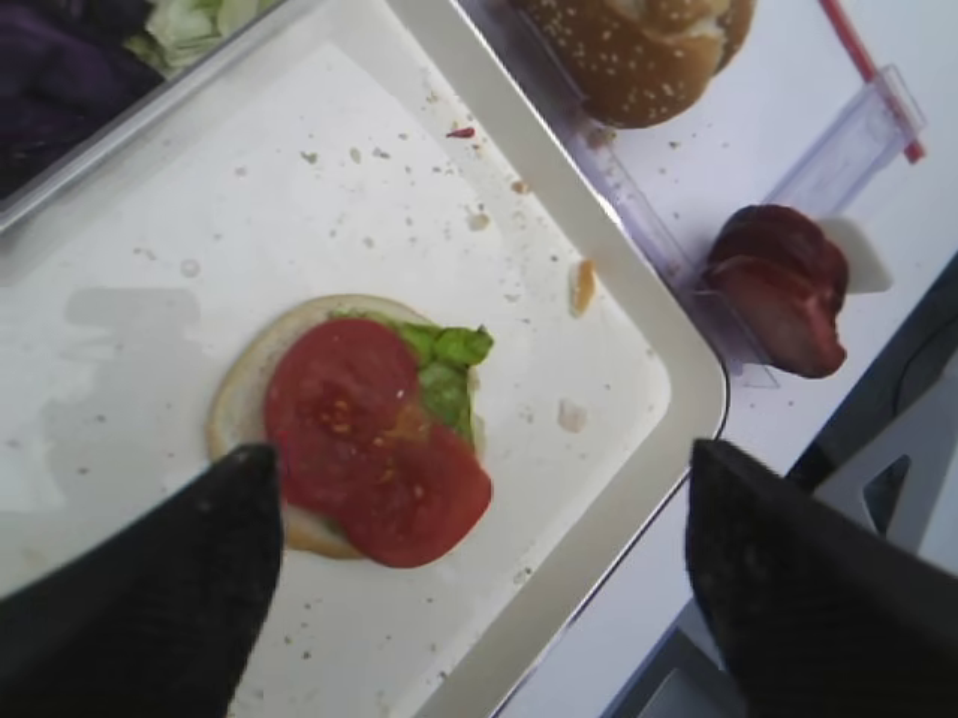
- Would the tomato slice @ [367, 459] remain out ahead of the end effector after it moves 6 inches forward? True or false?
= False.
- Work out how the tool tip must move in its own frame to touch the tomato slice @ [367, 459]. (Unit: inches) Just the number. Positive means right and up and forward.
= [-1.4, -2.1, 3.8]
